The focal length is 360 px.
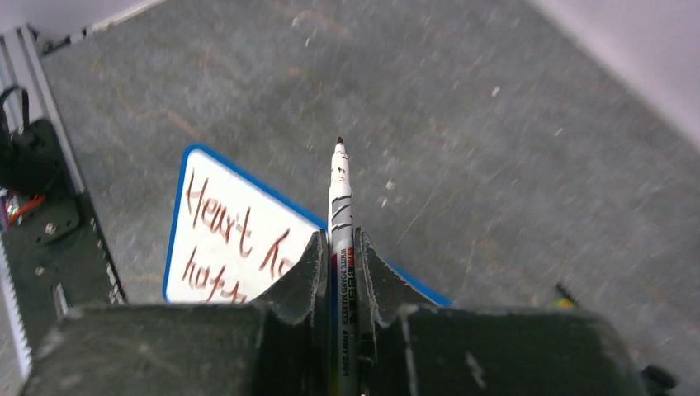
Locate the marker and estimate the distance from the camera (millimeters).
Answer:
(339,186), 151 millimeters

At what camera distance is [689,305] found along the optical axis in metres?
0.38

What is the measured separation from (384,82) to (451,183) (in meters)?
0.18

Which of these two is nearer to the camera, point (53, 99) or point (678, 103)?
point (678, 103)

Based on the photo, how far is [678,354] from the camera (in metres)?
0.37

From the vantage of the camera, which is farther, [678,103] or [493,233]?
[678,103]

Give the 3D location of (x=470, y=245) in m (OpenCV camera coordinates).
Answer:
(0.145, 0.055, 0.423)

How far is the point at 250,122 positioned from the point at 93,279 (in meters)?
0.28

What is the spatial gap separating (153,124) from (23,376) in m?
0.34

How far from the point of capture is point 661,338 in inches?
14.77

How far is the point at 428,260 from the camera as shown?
0.42m

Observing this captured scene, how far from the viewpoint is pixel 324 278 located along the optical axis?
9.5 centimetres

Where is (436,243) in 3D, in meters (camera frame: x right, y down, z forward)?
(0.105, 0.053, 0.427)

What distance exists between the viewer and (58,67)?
1.873ft

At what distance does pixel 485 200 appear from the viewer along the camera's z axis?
441 millimetres

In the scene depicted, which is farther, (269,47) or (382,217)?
(269,47)

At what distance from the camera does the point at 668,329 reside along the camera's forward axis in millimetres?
378

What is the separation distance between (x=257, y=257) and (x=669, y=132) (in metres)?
0.53
